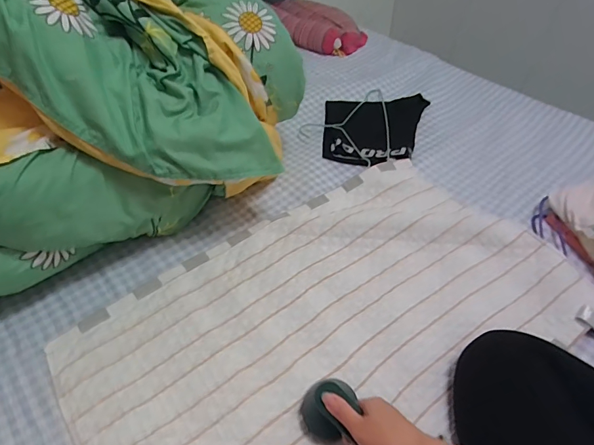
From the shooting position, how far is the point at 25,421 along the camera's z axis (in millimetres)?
549

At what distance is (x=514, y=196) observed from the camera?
78.5 cm

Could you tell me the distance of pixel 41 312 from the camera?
659 millimetres

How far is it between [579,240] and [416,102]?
50.7 centimetres

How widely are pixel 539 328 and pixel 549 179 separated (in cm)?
36.4

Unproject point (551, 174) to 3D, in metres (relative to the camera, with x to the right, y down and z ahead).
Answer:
(0.545, -0.104, 0.805)

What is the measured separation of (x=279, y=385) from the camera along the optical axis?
22.16 inches

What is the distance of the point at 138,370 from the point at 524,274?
0.638 m

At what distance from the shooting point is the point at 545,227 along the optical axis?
29.39 inches

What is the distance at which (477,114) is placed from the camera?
3.173ft

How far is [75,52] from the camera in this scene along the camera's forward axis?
515 mm

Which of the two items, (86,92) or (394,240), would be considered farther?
(394,240)

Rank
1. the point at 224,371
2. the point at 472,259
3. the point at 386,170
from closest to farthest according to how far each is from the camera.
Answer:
1. the point at 224,371
2. the point at 472,259
3. the point at 386,170

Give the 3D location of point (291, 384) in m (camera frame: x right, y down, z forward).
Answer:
(-0.006, 0.229, 0.564)

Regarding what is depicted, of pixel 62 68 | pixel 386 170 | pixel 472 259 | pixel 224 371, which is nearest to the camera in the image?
pixel 62 68

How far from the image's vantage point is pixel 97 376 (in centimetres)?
58.3

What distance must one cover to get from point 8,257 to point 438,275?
65.7cm

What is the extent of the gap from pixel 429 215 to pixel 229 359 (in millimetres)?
444

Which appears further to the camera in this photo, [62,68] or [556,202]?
[556,202]

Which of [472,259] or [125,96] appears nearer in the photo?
[125,96]

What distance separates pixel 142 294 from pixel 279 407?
296 millimetres

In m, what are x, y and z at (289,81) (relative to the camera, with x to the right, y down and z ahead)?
(-0.011, -0.261, 0.717)

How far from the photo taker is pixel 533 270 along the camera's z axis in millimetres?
659
